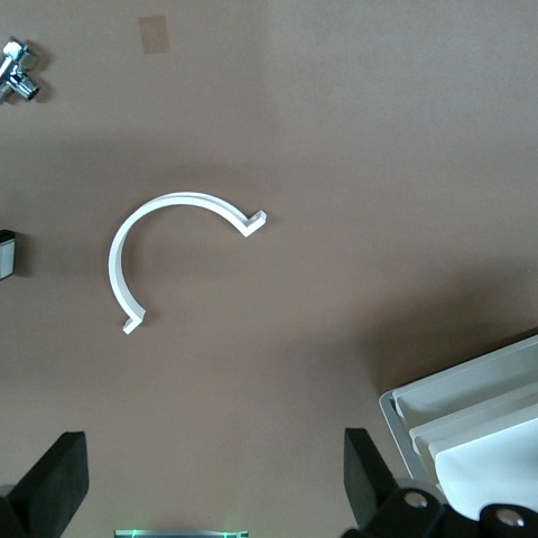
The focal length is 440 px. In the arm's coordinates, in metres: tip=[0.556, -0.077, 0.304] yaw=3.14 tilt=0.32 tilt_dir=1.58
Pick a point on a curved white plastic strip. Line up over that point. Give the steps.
Curved white plastic strip: pixel (211, 202)
Going straight down, the gripper lands at: (232, 221)
Offset right in the image ≈ -0.019 m
Offset up in the image ≈ 0.018 m
Image right, in the arm's axes = (cos(yaw), sin(yaw)) = (cos(3.14), sin(3.14)) = (-1.000, 0.002)
Image up, in the arm's axes = (-sin(yaw), cos(yaw)) = (-0.002, -1.000)
Move = offset right · image right + offset up · image up = -0.019 · (-1.000, 0.002) + 0.018 · (-0.002, -1.000) = (0.019, -0.018) m
Target = tip + move = (0.556, -0.077) + (0.019, -0.018) = (0.575, -0.095) m
Distance to move = √(0.019² + (-0.018)²) = 0.026 m
Lined up before the move (within 0.02 m)? 0.026 ≥ 0.02, so no
